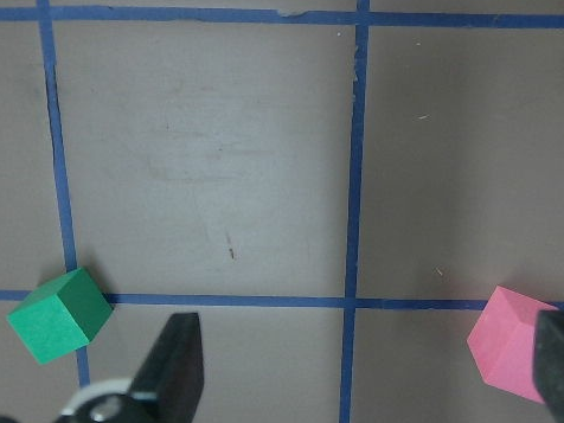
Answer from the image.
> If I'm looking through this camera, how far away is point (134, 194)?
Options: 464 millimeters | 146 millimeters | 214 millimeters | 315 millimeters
464 millimeters
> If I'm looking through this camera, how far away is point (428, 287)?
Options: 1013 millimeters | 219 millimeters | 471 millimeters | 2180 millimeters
471 millimeters
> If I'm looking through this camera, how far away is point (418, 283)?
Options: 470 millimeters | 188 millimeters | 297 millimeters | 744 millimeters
470 millimeters
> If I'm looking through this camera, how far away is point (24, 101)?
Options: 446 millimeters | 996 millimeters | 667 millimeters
446 millimeters
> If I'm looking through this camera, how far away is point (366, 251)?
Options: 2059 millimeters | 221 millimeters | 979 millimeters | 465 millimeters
465 millimeters
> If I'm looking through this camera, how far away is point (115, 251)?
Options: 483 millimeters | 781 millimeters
483 millimeters
